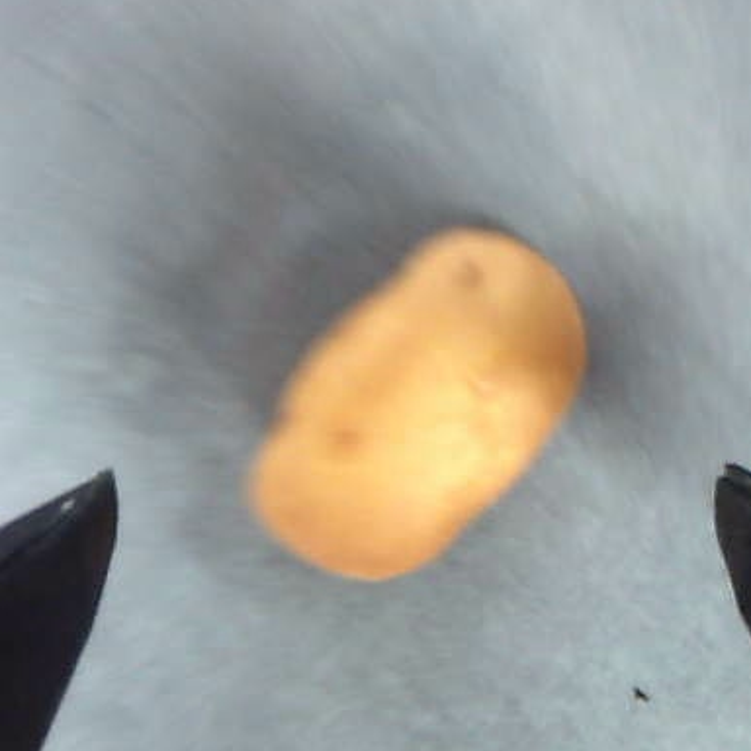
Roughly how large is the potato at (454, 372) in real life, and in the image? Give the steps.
Real span ~ 10.0 cm
Edge pixels: (284, 543), (556, 271)
Span in the image = sqrt((556 - 284)**2 + (543 - 271)**2) = 385 px
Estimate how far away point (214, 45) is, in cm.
29.9
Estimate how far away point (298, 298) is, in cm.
27.6
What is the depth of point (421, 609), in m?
0.25
